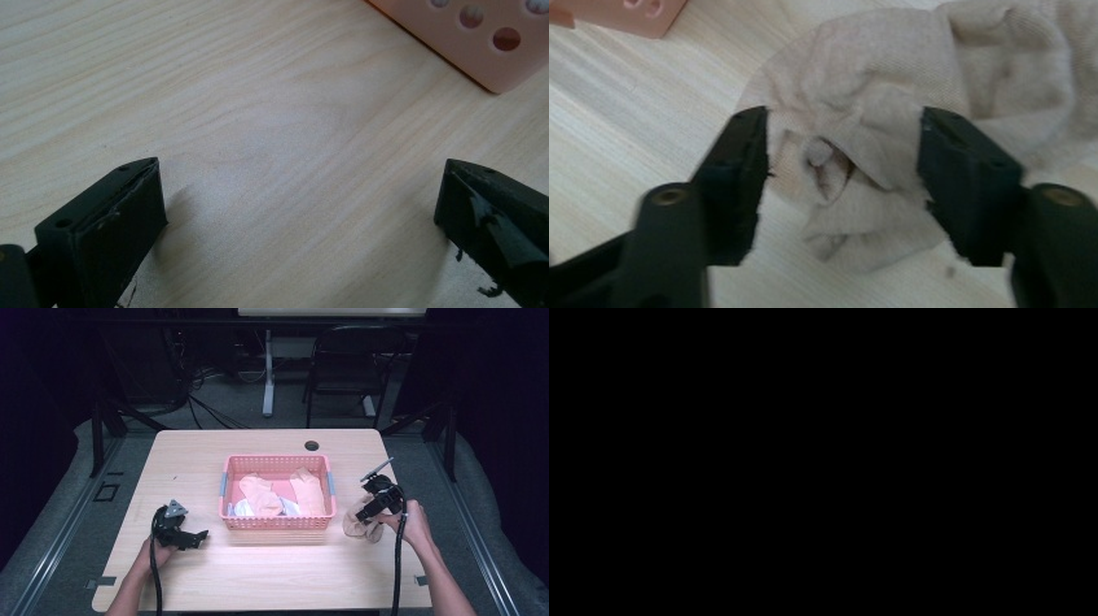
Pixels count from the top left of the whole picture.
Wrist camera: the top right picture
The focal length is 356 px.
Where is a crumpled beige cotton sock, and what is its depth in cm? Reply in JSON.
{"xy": [948, 95], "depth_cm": 14.5}
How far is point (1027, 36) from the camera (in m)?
0.139
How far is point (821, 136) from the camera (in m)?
0.152
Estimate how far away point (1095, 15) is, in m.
0.135
